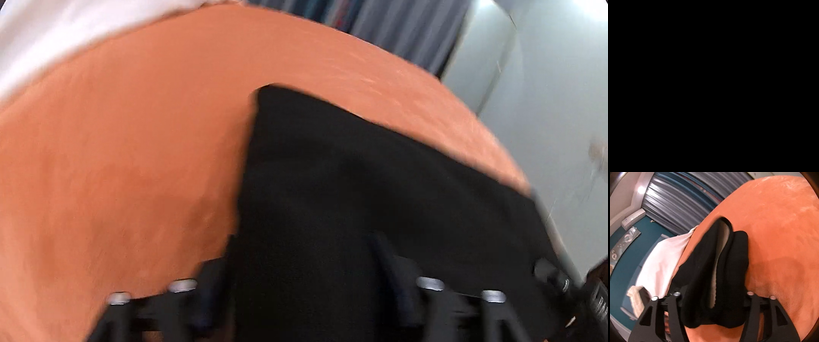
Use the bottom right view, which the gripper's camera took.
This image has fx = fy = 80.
range delta the surface at x=685, y=231 minus the surface at x=690, y=219 (meters): 0.3
spatial distance the surface at x=650, y=231 to the surface at x=700, y=193 (meters): 1.5
the surface at x=700, y=193 compared to the surface at x=671, y=206, nearer: surface at x=700, y=193
viewer distance to the surface at x=675, y=234 (meters): 2.1
